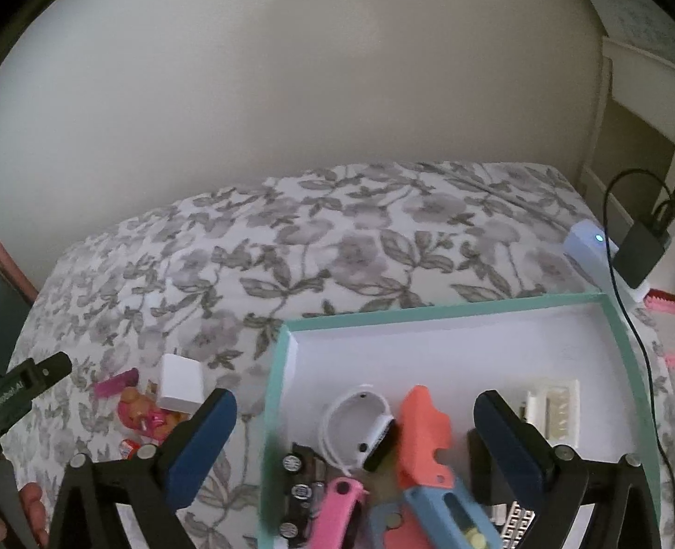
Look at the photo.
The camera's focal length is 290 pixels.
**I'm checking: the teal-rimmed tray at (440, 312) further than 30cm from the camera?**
No

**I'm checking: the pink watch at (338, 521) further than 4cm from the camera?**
Yes

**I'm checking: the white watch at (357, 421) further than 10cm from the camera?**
Yes

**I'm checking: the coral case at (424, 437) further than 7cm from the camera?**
Yes

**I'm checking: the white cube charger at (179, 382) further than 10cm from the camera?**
Yes

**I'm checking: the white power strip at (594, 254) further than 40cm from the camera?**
No

